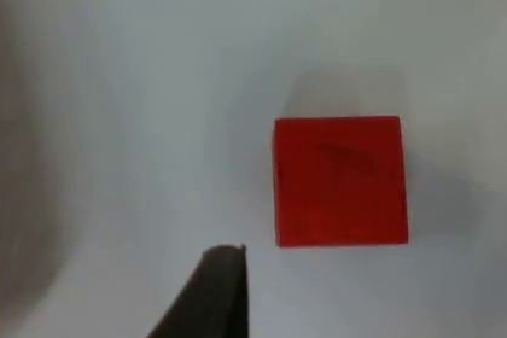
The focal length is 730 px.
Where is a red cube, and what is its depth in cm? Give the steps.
Location: (338, 165)
Edge pixels: (274, 183), (403, 179)
Size in pixels = √((403 − 274)² + (183 − 179)²) = 129 px
True size ≈ 4.9 cm
Depth = focal length × true size / size in pixels = 730 × 4.9 / 129 = 27.7 cm
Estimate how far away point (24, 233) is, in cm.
31.7
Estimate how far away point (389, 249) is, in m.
0.320
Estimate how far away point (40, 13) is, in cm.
34.0
